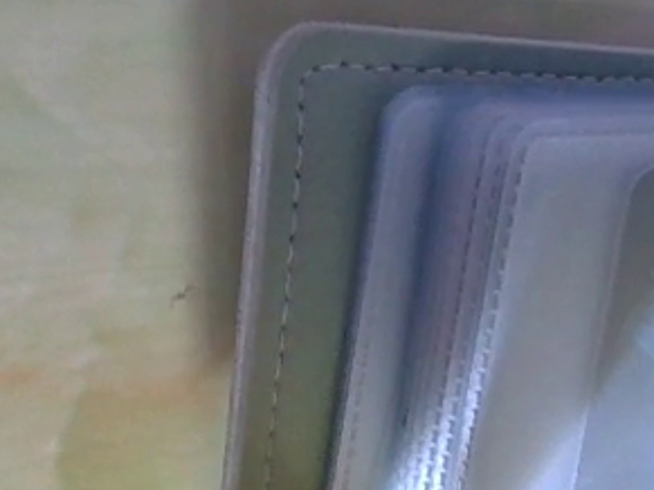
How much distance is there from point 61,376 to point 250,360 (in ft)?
0.060

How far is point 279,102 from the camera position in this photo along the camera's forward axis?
0.272ft

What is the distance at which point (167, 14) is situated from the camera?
0.252ft

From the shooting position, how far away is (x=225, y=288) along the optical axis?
0.290ft

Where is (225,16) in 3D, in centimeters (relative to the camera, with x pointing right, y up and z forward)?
(-0.9, 2.0, 7.9)

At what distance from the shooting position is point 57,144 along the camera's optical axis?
77 mm

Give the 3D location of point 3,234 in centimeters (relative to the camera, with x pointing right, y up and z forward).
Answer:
(-2.8, 0.1, 7.7)

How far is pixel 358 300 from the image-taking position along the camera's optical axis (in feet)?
0.298

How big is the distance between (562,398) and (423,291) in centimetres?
2.1

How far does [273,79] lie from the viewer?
82mm

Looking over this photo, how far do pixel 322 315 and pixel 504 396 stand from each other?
0.021 metres

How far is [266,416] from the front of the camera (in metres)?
0.094

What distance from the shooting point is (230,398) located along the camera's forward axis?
93mm

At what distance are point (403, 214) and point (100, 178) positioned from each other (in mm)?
29
